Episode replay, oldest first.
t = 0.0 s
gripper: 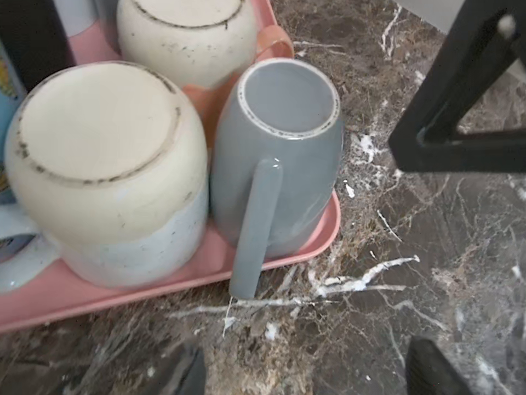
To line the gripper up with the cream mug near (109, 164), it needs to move 8.1 cm left.
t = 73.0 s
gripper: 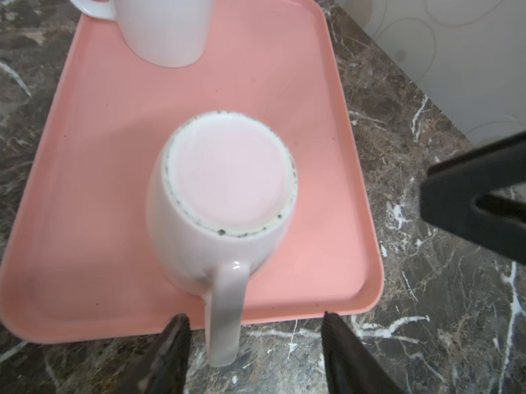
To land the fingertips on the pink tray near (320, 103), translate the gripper 7.8 cm right, 6.4 cm up and 22.1 cm forward.
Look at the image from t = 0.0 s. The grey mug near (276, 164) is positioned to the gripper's left.
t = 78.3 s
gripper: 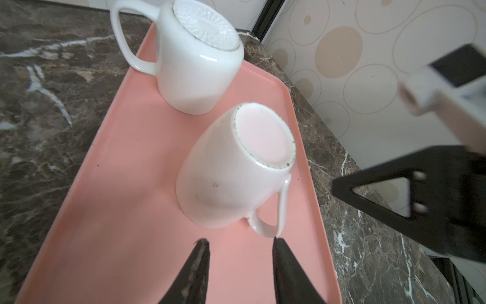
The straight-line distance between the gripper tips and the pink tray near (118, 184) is 12.2 cm.
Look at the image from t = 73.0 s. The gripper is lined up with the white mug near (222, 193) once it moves 1.1 cm left and 5.3 cm up.
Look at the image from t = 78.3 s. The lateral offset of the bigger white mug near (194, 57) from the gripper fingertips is 4.1 cm left.
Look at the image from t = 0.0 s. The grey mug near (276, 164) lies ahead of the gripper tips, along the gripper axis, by 9.1 cm.
